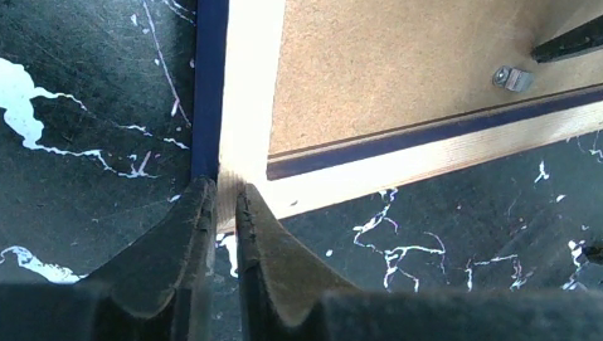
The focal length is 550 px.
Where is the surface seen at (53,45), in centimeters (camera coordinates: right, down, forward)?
(-5.7, -2.9, 11.8)

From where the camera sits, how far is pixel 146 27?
0.128 meters

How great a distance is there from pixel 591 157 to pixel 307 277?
0.263 metres

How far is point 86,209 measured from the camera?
0.147 m

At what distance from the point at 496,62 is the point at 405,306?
0.584 feet

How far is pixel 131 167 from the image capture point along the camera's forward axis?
0.486 feet

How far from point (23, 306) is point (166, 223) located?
0.249 ft

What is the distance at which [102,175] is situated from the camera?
14.4cm

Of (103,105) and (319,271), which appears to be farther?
(103,105)

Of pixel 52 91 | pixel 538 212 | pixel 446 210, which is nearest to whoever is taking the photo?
pixel 52 91

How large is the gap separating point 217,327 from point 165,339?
16.1 cm

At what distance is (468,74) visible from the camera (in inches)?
7.53

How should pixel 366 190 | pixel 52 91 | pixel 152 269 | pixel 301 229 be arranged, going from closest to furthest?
1. pixel 152 269
2. pixel 52 91
3. pixel 366 190
4. pixel 301 229

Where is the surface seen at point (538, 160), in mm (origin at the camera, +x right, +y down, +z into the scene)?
(110, -5, 271)

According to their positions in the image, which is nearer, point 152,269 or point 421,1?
point 152,269

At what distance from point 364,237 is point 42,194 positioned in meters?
0.132

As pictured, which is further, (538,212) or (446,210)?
(538,212)

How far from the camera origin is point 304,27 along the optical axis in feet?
0.467

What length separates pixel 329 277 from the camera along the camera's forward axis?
8.7cm

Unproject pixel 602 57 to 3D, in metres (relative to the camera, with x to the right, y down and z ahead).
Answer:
(0.122, -0.047, 0.234)

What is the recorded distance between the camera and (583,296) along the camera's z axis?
0.121ft

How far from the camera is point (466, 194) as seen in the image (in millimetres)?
253

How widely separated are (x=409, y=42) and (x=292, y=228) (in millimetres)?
78
